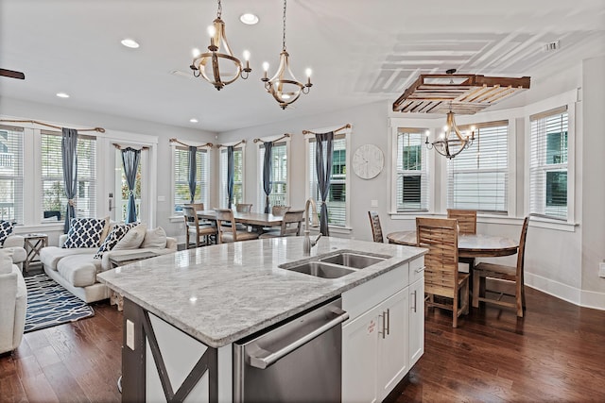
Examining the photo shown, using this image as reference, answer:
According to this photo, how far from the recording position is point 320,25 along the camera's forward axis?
9.73 feet

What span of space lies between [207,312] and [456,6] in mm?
3004

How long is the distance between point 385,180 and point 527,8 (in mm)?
3015

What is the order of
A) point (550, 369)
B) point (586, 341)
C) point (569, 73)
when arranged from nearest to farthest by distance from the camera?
point (550, 369)
point (586, 341)
point (569, 73)

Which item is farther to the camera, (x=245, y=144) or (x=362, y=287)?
(x=245, y=144)

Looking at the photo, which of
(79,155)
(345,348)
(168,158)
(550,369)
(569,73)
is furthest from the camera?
(168,158)

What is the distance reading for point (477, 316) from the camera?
10.9 feet

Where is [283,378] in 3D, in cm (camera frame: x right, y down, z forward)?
(-7, 65, 116)

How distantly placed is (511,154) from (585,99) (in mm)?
1136

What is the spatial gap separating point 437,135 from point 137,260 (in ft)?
15.5

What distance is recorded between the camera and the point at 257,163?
7375mm

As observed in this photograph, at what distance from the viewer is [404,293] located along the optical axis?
2.03 meters

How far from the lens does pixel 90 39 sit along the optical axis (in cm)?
323

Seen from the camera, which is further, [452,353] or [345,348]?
[452,353]

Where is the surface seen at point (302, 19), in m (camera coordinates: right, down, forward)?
(0.00, -1.63, 2.84)

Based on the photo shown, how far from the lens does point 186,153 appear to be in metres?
7.68

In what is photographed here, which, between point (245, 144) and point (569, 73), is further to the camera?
point (245, 144)

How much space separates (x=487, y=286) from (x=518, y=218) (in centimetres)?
113

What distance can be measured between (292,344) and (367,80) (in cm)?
401

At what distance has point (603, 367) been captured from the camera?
2.36 metres

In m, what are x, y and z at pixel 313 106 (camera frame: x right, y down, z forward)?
(0.20, -1.72, 5.73)

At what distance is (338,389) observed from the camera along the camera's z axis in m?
1.44

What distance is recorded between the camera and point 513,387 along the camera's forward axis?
6.98 ft
